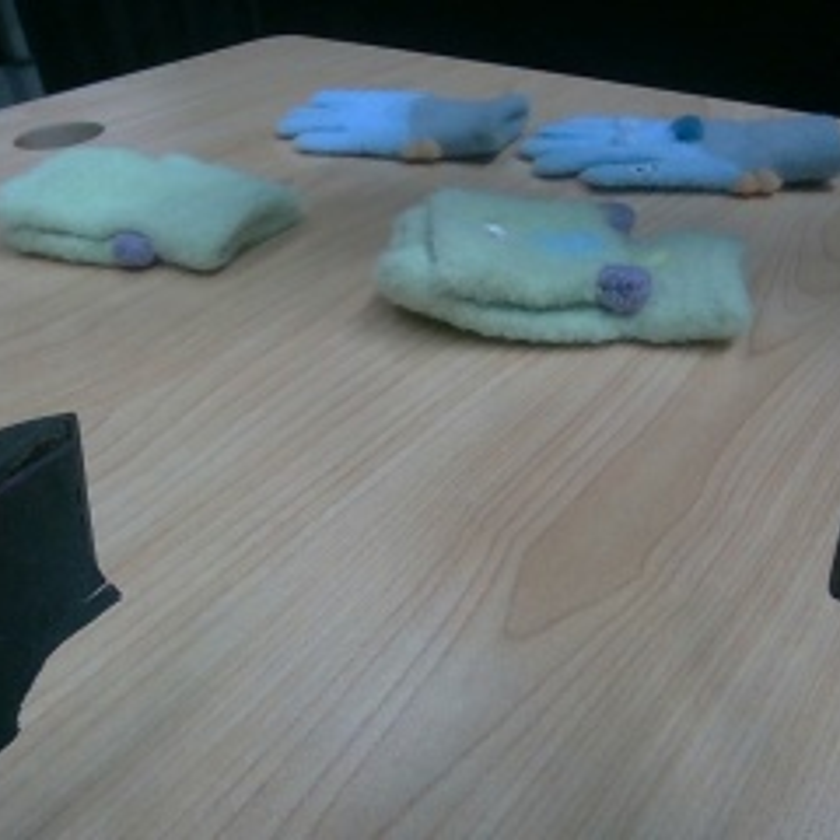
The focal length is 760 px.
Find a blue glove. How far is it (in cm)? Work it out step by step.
Position in the image: (379, 124)
Opposite edges: (278, 126), (523, 126)
Span in the image = 523 - 278 = 245 px
True span ≈ 12.9 cm
Distance = focal length × true span / span in the image = 760 × 12.9 / 245 = 40.0 cm
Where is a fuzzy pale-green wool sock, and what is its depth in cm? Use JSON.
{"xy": [120, 208], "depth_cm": 29.3}
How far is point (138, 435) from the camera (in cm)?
20.9
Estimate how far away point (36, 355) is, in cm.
24.4
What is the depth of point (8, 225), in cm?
29.7
